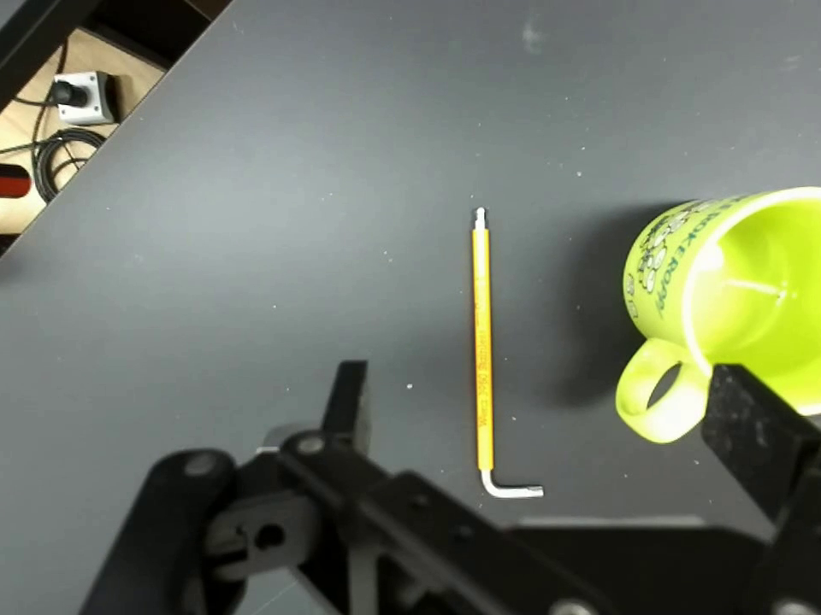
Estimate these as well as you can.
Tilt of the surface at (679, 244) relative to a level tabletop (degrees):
90
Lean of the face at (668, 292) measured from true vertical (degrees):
1
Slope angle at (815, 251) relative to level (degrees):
89
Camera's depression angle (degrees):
81
